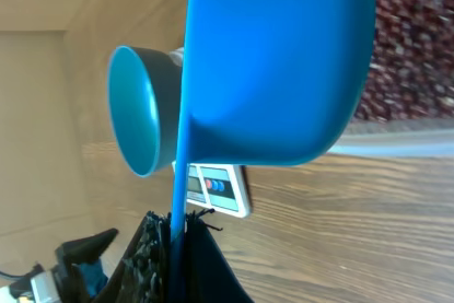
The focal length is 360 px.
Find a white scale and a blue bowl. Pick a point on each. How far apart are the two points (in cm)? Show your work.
White scale: at (216, 191), depth ≈ 45.8 cm
Blue bowl: at (143, 148), depth ≈ 50.1 cm
Gap across the image ≈ 11.0 cm
Depth gap = 50.1 - 45.8 = 4.3 cm
Total distance = √(gap across the image² + depth gap²) = √(11.0² + 4.3²) = 11.8 cm
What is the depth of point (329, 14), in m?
0.085
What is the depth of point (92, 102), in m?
0.973
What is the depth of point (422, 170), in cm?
25.1
